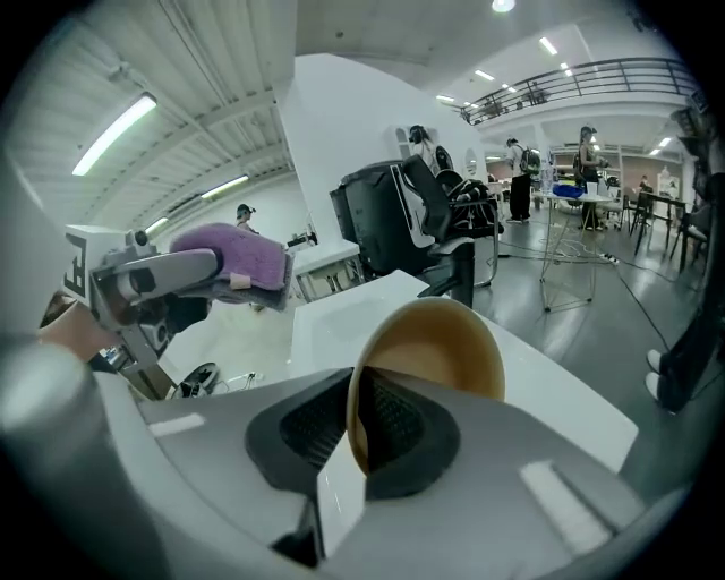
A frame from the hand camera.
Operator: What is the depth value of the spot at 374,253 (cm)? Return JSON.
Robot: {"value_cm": 150}
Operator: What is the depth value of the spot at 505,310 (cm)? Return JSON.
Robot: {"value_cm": 87}
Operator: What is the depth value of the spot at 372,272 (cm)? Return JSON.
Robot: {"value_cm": 159}
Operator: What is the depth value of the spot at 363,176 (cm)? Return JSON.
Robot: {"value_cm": 123}
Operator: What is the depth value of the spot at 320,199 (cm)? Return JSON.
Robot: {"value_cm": 162}
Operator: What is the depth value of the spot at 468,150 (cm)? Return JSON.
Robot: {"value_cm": 258}
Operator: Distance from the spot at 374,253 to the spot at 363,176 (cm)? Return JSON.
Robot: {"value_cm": 65}
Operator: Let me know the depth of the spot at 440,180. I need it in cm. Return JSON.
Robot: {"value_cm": 121}
